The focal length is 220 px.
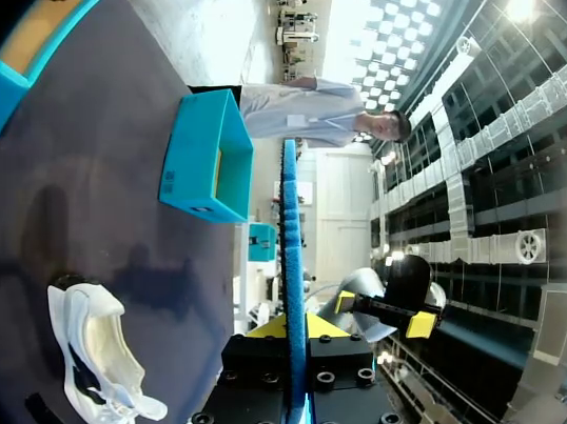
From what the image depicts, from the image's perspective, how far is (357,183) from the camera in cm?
742.4

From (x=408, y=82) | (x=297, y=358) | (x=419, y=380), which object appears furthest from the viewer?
(x=408, y=82)

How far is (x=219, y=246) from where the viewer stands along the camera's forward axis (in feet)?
2.908

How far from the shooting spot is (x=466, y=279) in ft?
11.624

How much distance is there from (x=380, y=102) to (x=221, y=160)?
768.8cm

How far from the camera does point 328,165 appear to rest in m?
7.503

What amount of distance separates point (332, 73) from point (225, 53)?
177.22 inches

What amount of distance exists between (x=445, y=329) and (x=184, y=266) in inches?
217.74

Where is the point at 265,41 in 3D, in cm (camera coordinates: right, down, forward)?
(-53.2, -413.2, 421.3)

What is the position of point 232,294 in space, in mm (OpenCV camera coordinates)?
(-262, 408, 1048)

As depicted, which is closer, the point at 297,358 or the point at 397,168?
the point at 297,358

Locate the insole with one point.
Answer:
(293, 244)

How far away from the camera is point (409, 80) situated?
5209 mm

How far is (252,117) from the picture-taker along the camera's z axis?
1.174m

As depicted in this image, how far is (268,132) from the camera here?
128.7cm

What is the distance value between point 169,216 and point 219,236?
1.269 feet

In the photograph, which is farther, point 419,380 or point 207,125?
point 419,380

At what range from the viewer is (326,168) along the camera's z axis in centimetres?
748.2

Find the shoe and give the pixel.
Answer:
(97,360)
